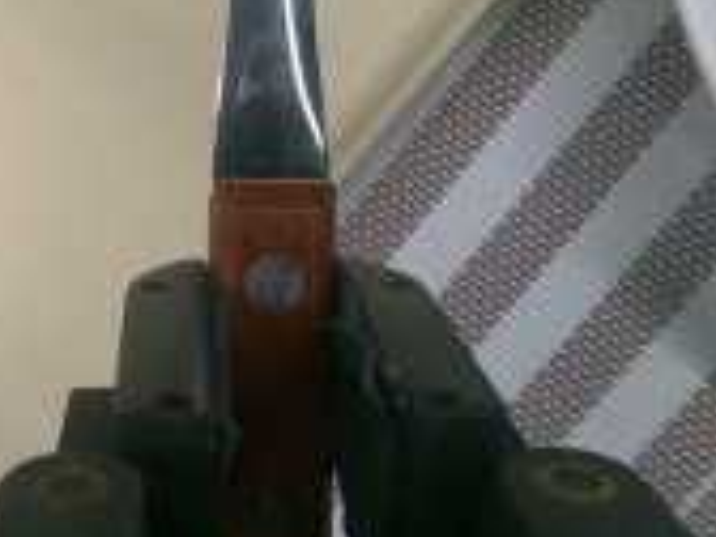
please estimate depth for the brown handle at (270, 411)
9.4 cm
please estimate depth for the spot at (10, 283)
17.9 cm
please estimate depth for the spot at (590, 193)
18.0 cm
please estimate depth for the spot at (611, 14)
18.0 cm
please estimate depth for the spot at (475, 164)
18.0 cm
